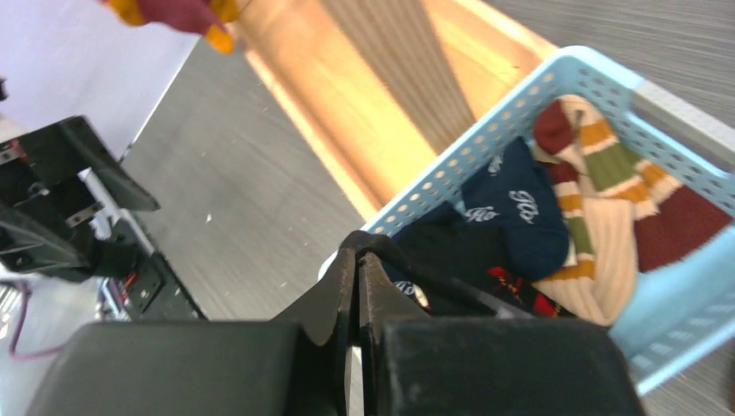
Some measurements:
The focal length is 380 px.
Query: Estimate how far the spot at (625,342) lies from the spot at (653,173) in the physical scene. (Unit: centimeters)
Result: 13.6cm
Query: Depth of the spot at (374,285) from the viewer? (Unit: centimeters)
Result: 10.2cm
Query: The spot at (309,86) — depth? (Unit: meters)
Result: 0.539m
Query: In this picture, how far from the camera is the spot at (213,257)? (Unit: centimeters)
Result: 54.7cm
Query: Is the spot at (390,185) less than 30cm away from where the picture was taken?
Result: nope
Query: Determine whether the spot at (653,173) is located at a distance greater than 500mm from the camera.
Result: nope
